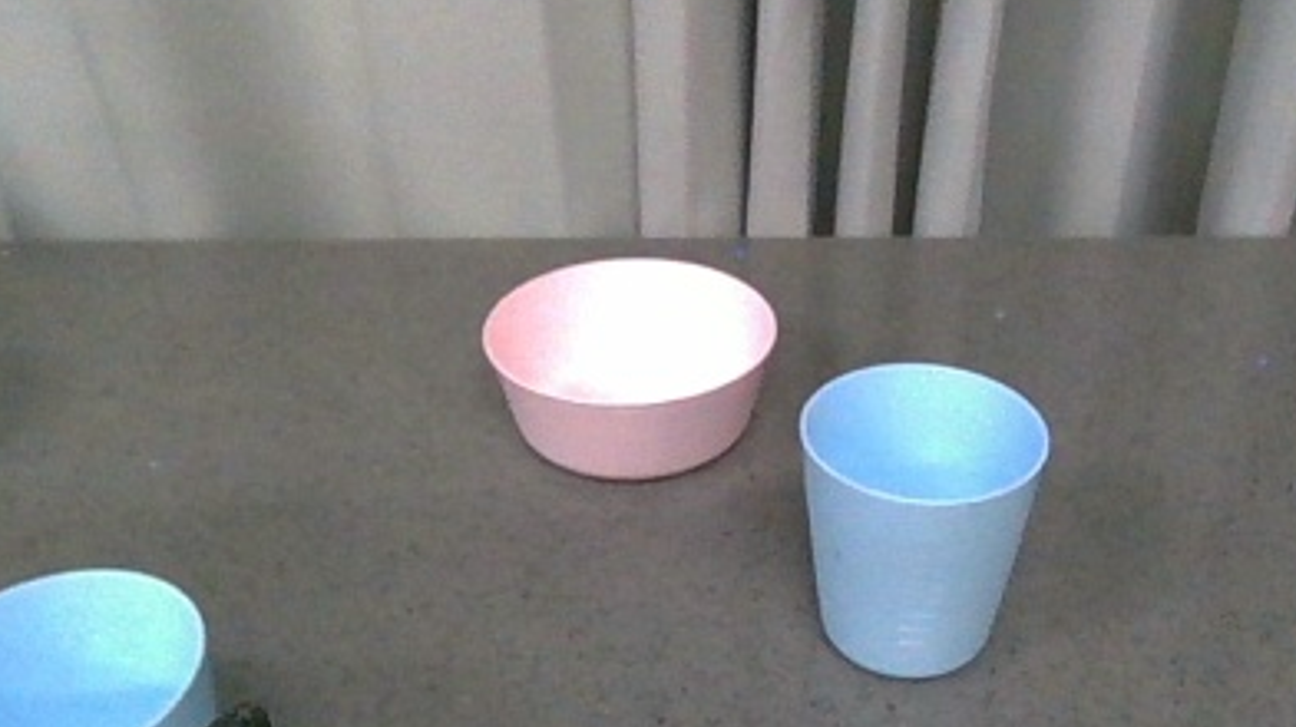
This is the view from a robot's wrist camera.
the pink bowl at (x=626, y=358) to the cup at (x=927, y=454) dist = 19.0 cm
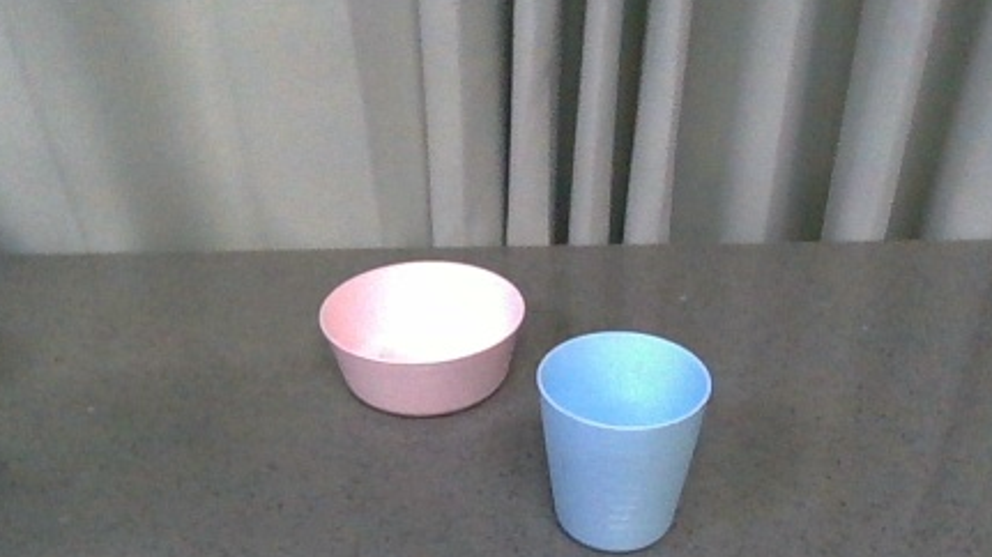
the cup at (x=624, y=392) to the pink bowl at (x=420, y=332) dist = 19.0 cm
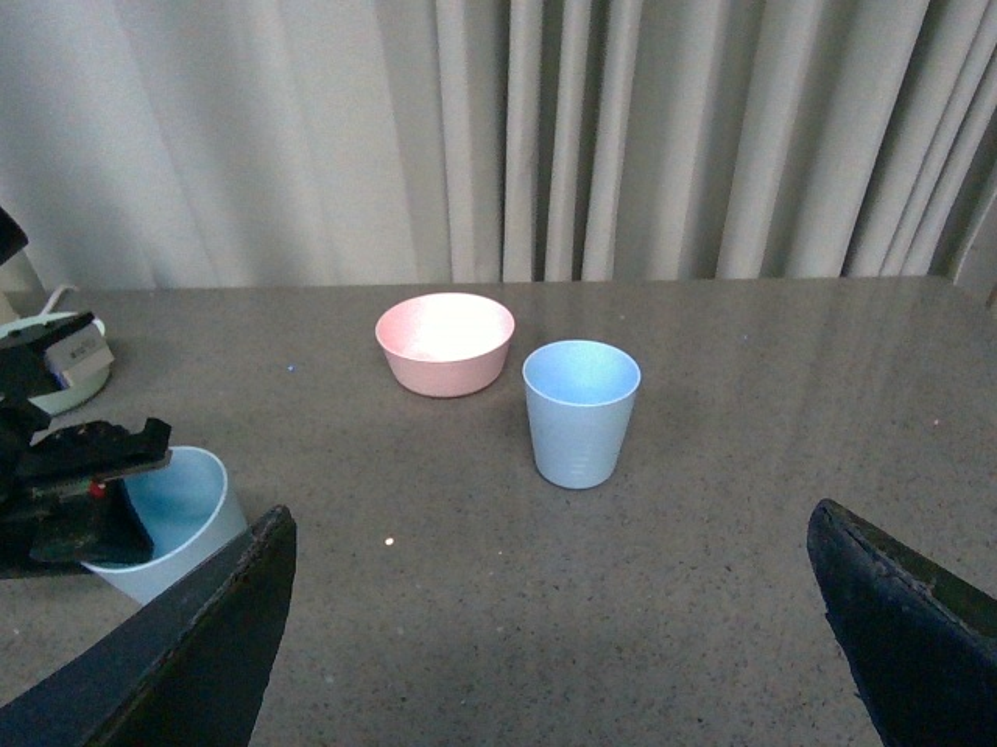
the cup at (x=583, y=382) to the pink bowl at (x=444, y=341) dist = 19.0 cm
